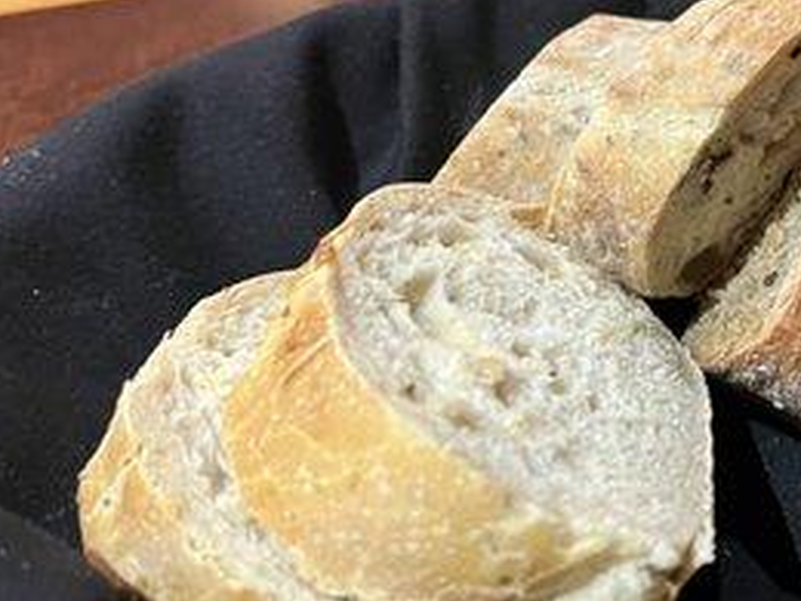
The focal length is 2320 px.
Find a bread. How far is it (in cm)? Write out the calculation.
Pixel: (408, 476)
Endpoints: (87, 550), (703, 414)
Span in pixels = √((703 - 87)² + (550 - 414)²) = 631 px
True span ≈ 10.0 cm
Depth = focal length · true span / span in pixels = 2320 · 10.0 / 631 = 36.8 cm
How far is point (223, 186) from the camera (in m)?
0.455
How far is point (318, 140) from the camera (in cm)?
46.7
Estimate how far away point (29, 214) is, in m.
0.429
